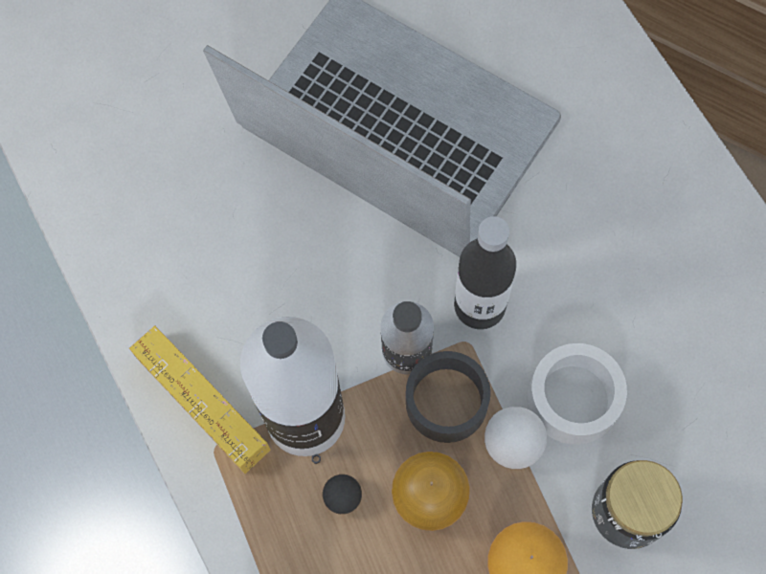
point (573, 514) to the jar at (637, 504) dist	0.11 m
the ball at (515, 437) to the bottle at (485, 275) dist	0.18 m
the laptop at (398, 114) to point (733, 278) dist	0.44 m
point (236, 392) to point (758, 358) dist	0.59 m
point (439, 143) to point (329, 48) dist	0.18 m
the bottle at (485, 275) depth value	1.26 m
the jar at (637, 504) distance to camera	1.25 m
